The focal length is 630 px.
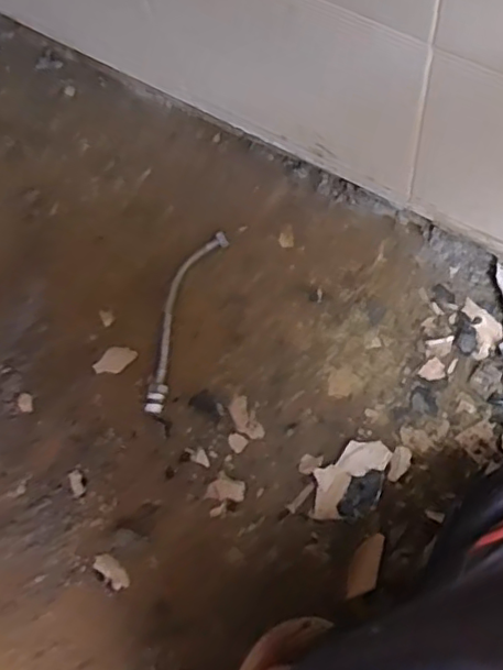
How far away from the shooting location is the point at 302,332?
32.04 inches

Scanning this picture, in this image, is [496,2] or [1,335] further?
[1,335]

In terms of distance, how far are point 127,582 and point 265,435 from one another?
210 mm

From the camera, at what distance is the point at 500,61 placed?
1.425ft

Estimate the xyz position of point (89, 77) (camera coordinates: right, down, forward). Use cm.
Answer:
(-24.0, -38.8, 93.0)

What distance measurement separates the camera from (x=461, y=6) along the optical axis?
0.401 metres

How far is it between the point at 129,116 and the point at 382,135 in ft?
1.447

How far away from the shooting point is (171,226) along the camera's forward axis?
86.8 centimetres

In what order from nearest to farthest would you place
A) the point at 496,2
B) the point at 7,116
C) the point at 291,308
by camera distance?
the point at 496,2 < the point at 291,308 < the point at 7,116

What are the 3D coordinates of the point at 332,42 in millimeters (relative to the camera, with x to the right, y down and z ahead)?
(73, -267, 531)

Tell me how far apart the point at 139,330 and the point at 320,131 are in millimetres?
346

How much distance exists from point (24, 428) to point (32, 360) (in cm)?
8.0

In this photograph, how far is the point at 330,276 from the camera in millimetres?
825

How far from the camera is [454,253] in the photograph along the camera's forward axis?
79.1cm

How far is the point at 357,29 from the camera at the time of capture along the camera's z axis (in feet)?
1.608

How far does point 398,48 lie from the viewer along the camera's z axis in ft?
1.577

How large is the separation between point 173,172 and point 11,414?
36.2cm

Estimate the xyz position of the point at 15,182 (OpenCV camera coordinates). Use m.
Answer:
(-0.319, -0.216, 0.895)

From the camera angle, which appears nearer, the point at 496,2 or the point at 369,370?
the point at 496,2

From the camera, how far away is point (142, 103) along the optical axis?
3.001ft

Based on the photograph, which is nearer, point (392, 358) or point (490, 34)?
point (490, 34)

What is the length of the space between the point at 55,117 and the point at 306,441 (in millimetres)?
585

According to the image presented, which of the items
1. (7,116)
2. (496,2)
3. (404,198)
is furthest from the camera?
(7,116)
